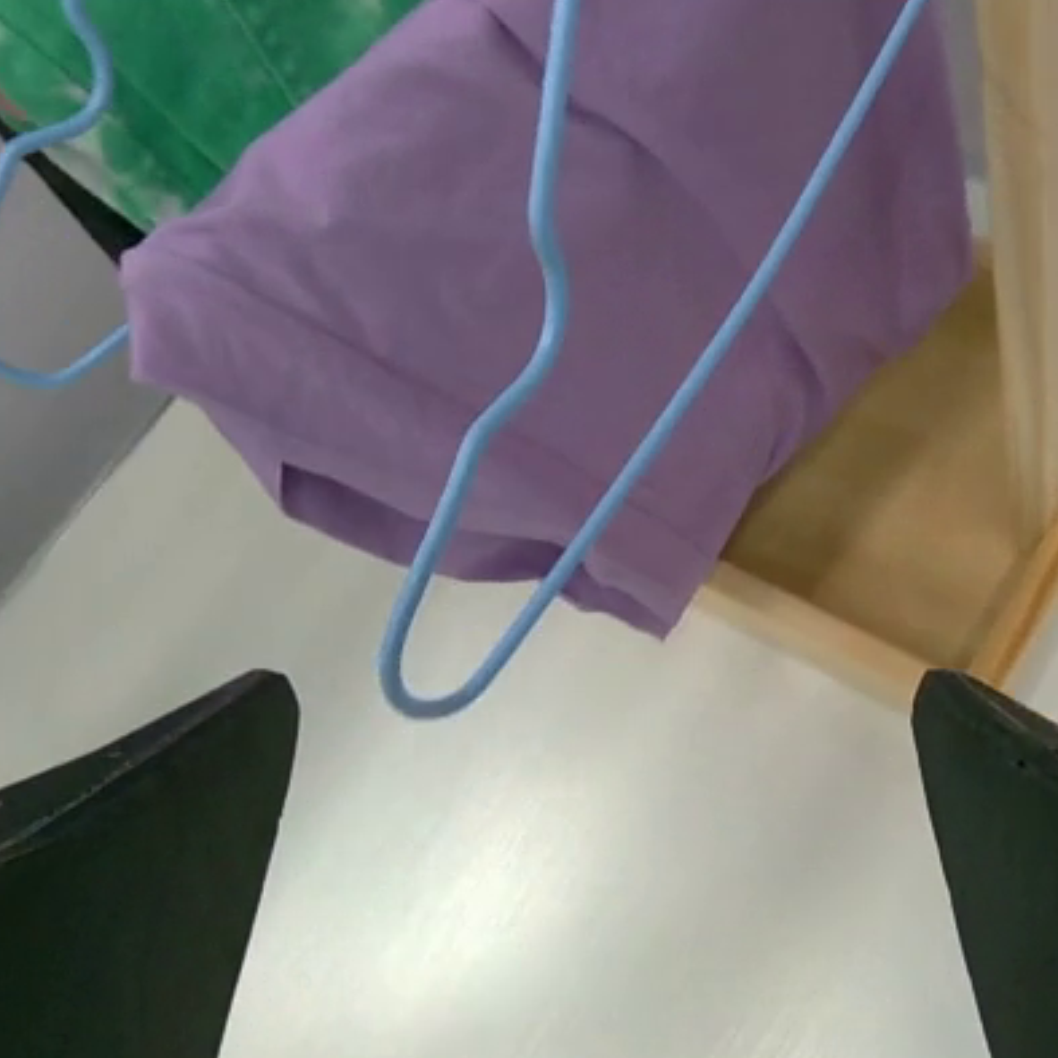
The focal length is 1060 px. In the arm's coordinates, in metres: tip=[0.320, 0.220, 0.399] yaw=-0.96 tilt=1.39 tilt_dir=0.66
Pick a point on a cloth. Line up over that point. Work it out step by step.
Cloth: pixel (232, 4)
Spot straight below the gripper: (854, 990)
Offset right in the image ≈ -0.118 m
Offset up in the image ≈ 0.229 m
Image right, in the arm's axes = (cos(yaw), sin(yaw)) = (cos(-0.96), sin(-0.96)) = (0.574, -0.819)
Image up, in the arm's axes = (-sin(yaw), cos(yaw)) = (0.819, 0.574)
Move = offset right * image right + offset up * image up = -0.118 * (0.574, -0.819) + 0.229 * (0.819, 0.574) = (0.120, 0.228) m
Goal = tip + move = (0.320, 0.220) + (0.120, 0.228) = (0.440, 0.448) m
Distance to move = sqrt(0.120^2 + 0.228^2) = 0.258 m
Already lined up (within 0.02 m)? 0.258 >= 0.02, so no
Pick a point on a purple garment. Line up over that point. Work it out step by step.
Purple garment: pixel (345, 304)
Spot straight below the gripper: (854, 990)
Offset right in the image ≈ -0.089 m
Offset up in the image ≈ 0.139 m
Image right, in the arm's axes = (cos(yaw), sin(yaw)) = (cos(-0.96), sin(-0.96)) = (0.574, -0.819)
Image up, in the arm's axes = (-sin(yaw), cos(yaw)) = (0.819, 0.574)
Move = offset right * image right + offset up * image up = -0.089 * (0.574, -0.819) + 0.139 * (0.819, 0.574) = (0.063, 0.153) m
Goal = tip + move = (0.320, 0.220) + (0.063, 0.153) = (0.383, 0.373) m
Distance to move = sqrt(0.063^2 + 0.153^2) = 0.165 m
Already lined up (within 0.02 m)? 0.165 >= 0.02, so no
